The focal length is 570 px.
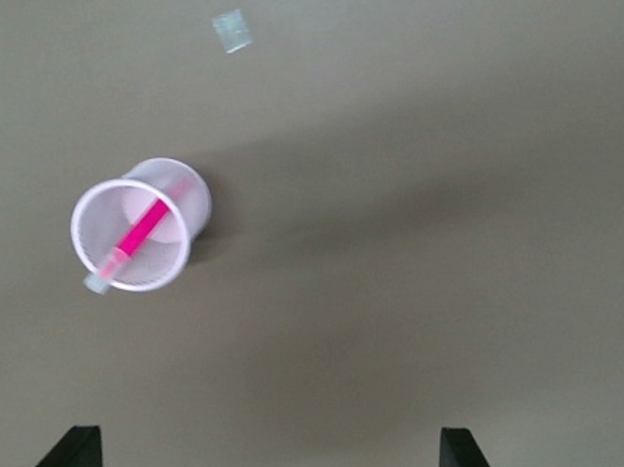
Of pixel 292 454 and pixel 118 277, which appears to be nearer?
pixel 118 277

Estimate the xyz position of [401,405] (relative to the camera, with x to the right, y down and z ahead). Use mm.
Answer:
(92, 177, 588)

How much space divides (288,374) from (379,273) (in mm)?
144

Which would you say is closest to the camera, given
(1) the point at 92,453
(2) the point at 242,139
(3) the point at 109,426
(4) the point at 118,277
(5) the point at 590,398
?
(1) the point at 92,453

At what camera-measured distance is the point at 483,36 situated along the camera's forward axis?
18.24 inches

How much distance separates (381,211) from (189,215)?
0.172 m

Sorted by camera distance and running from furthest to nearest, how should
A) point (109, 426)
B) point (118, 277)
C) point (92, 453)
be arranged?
point (109, 426) > point (118, 277) > point (92, 453)

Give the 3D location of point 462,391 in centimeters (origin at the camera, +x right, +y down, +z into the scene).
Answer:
(15.2, 15.9, 57.9)

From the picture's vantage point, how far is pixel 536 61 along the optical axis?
1.537 feet

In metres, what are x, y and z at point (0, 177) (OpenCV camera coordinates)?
(-0.287, -0.052, 0.523)

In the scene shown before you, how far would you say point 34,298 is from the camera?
56.4cm

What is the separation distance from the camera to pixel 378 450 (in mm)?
608

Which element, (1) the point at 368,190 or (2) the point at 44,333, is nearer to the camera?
(1) the point at 368,190

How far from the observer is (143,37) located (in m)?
0.475

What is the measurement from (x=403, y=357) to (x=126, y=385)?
0.287m

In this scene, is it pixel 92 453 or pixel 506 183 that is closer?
pixel 92 453

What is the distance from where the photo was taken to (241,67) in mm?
480

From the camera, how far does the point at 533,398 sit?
57.9 centimetres

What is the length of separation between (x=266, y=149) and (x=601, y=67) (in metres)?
0.288

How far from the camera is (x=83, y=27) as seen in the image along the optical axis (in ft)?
1.554

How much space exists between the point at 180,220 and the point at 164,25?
171 mm

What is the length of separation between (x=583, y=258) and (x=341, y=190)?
0.232 metres

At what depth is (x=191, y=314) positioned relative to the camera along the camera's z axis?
1.847ft
